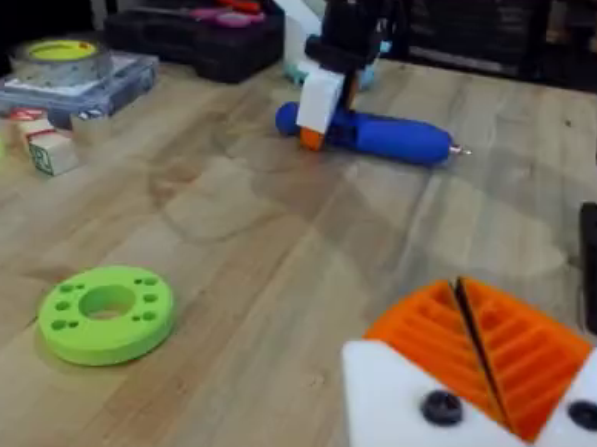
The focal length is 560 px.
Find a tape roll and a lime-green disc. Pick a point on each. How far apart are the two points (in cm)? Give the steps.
Tape roll: pixel (56, 62), depth ~ 64.9 cm
Lime-green disc: pixel (106, 311), depth ~ 40.5 cm
Difference across the image ~ 31.1 cm
Depth difference = 64.9 - 40.5 = 24.4 cm
Distance = sqrt(difference across the image**2 + depth difference**2) = sqrt(31.1**2 + 24.4**2) = 39.5 cm
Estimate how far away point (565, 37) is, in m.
1.604
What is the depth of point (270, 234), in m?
0.502
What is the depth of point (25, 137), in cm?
56.7
